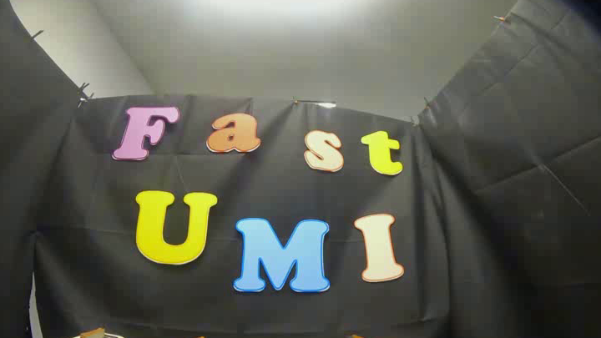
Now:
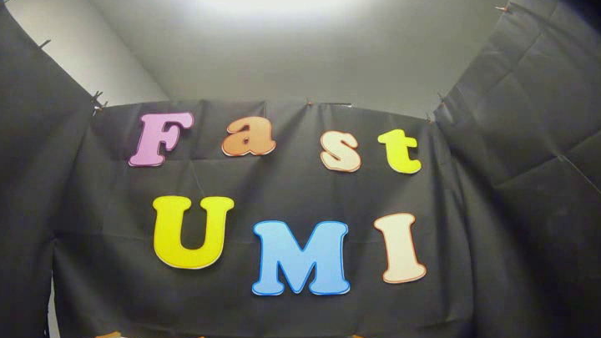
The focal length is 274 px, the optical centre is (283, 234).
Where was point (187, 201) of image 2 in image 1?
[170, 196]
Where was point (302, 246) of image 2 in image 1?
[283, 244]
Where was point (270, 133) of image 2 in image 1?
[255, 130]
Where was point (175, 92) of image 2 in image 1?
[162, 86]
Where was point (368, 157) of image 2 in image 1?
[351, 157]
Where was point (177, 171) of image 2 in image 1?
[161, 166]
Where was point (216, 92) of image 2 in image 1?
[204, 87]
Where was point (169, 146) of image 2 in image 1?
[153, 140]
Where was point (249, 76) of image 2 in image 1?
[236, 72]
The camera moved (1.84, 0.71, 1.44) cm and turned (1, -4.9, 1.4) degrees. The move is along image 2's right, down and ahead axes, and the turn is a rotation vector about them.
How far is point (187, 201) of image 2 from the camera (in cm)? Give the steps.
In image 1: (170, 196)
Lens distortion: too large to triangulate
Depth ≈ 99.2 cm
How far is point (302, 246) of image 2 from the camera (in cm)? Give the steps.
In image 1: (283, 244)
Lens distortion: small
With the camera's turn undone = (283, 244) rotated by (-1, 4.9, -1.4) degrees = (307, 249)
Parallax in x = 307 − 302 = 5 px, too small to triangulate
Depth ≈ 90.6 cm
